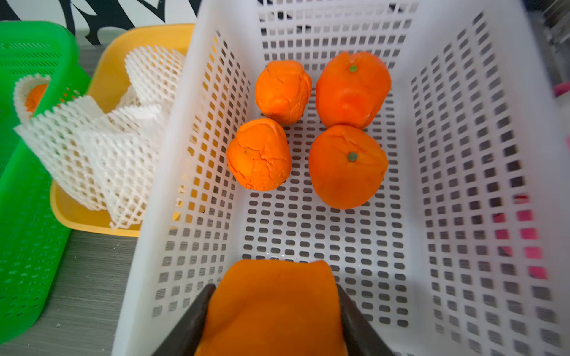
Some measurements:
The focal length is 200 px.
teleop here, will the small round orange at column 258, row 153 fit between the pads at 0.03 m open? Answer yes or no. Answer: no
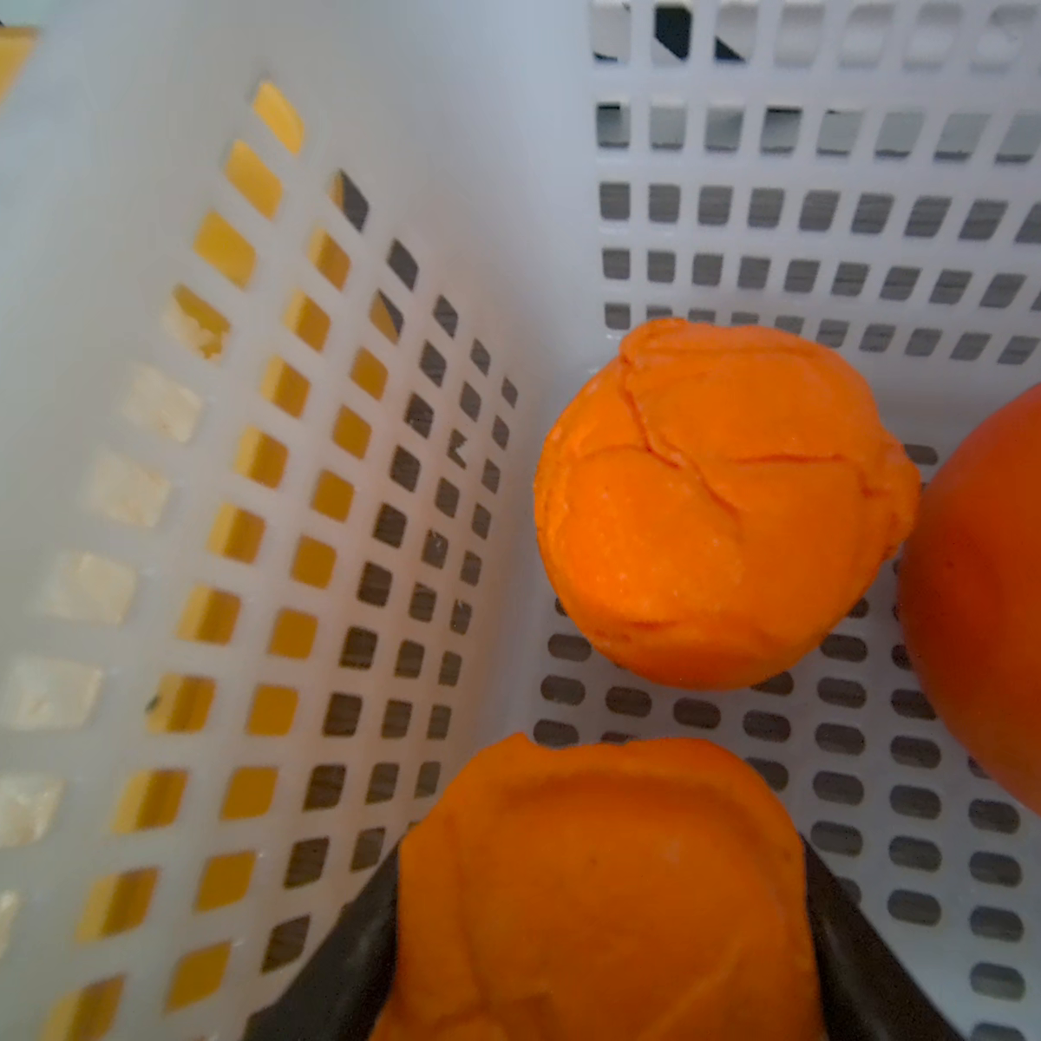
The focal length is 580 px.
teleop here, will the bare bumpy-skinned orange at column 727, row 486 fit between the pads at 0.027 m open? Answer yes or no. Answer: no
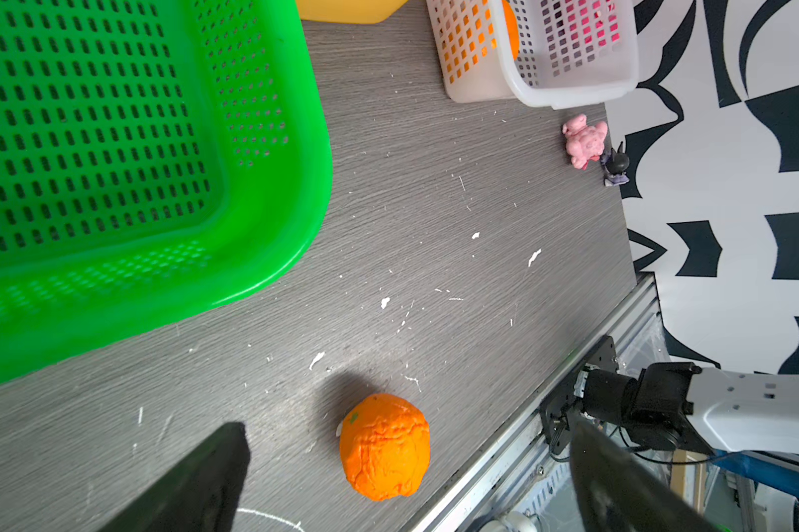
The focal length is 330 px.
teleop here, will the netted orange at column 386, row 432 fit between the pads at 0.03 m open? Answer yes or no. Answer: no
